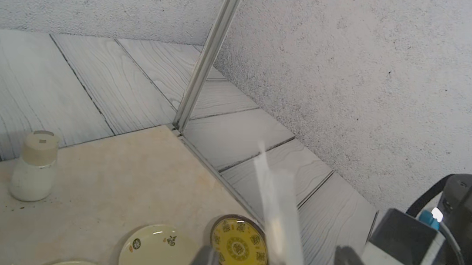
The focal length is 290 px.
**Looking at this picture, how long is the white bottle @ (35, 166) (m)?**
Best guess, 0.118 meters.

**Estimate how far from the lens the white bottle @ (35, 166) is. Give it in m.**
Approximately 0.485 meters.

